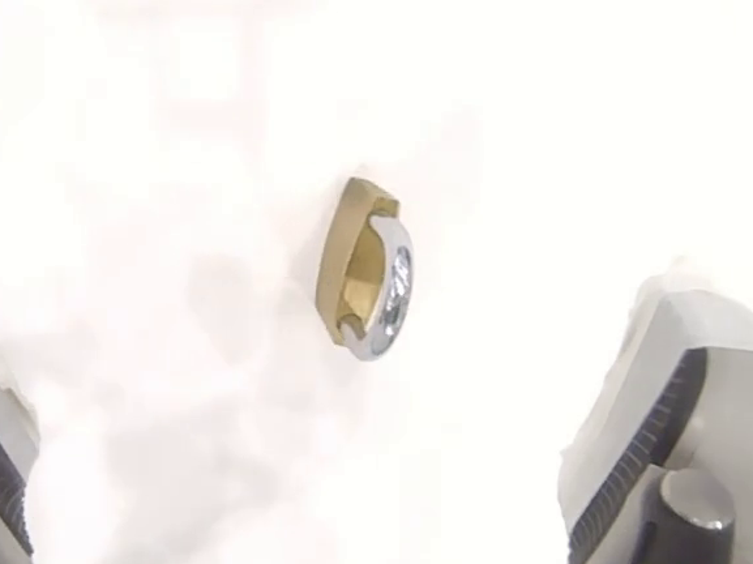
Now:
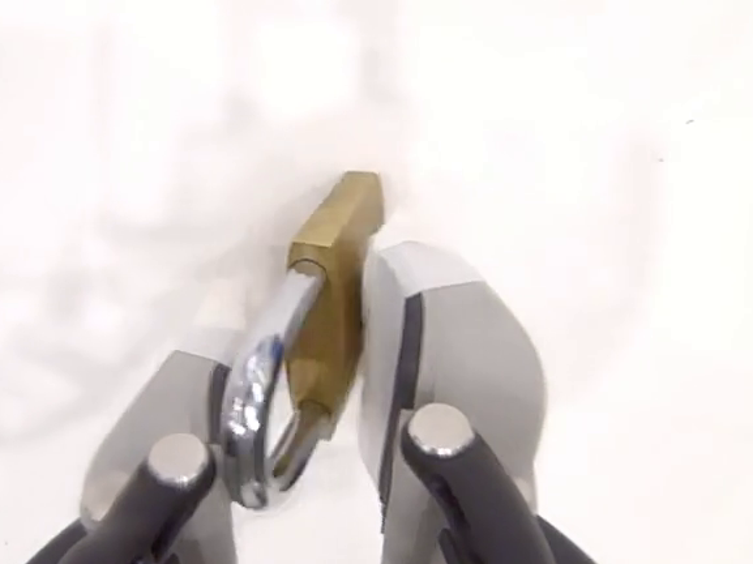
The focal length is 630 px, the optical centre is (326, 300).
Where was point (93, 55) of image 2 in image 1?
[148, 115]
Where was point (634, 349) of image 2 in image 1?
[527, 297]
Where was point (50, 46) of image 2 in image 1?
[120, 111]
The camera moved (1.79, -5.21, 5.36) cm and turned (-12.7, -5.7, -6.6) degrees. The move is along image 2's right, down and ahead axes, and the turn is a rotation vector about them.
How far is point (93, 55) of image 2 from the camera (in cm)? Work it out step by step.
Match in image 1: (148, 115)
Lens distortion: small
Corrected for the turn = (148, 115) rotated by (12.7, 5.7, 6.6) degrees = (232, -62)
Disparity in x = 232 - 93 = 139 px
Pixels from centre = 232 - 326 = -94 px
Depth = (focal length · move right - pixels from centre · move ahead) / disparity = (630 · 1.79 - (-94) · 5.36) / 139 = (1127.7 - (-503.84)) / 139 = 1631.54 / 139 = 11.7 cm
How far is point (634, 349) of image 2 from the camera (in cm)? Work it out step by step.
Match in image 1: (527, 297)
Lens distortion: small
Corrected for the turn = (527, 297) rotated by (12.7, 5.7, 6.6) degrees = (611, 181)
Disparity in y = 181 - 349 = -168 px
Pixels from centre = 181 - 300 = -119 px
Depth = (focal length · move down - pixels from centre · move ahead) / disparity = (630 · (-5.21) - (-119) · 5.36) / (-168) = (-3282.3 - (-637.84)) / (-168) = -2644.46 / (-168) = 15.7 cm
